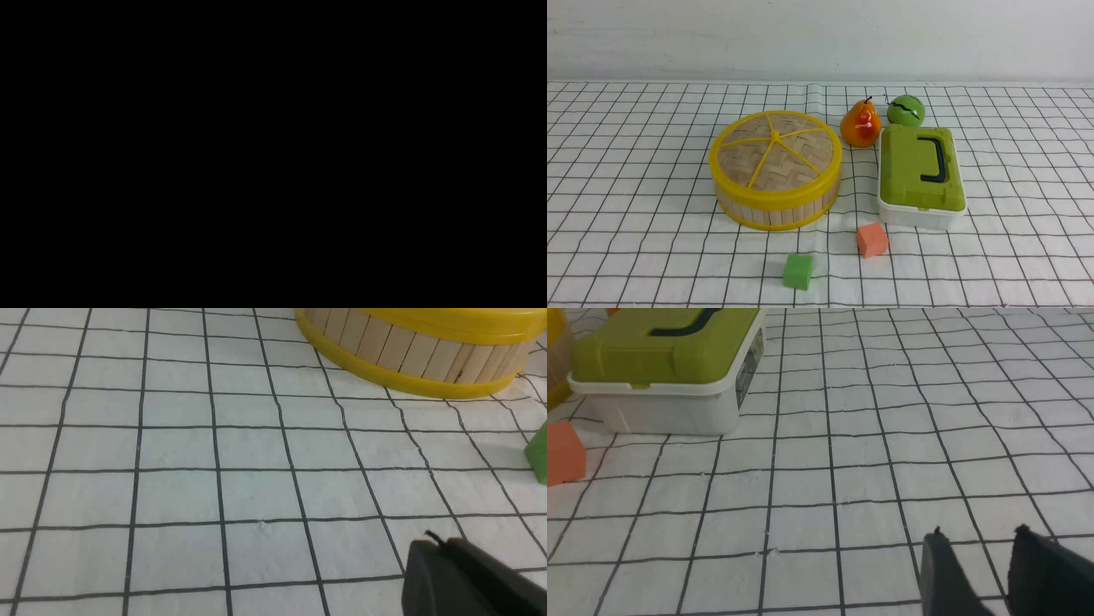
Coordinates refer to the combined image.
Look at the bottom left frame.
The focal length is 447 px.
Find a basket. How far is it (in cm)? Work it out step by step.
Location: (411, 350)
Endpoints: (304, 337), (538, 337)
Span in the image = 538 - 304 = 234 px
Real span: about 18.9 cm
Distance from the camera = focal length * real span / span in the image = 447 * 18.9 / 234 = 36.1 cm
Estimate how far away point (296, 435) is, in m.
0.314
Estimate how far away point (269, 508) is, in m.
0.264
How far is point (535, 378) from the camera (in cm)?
41.7
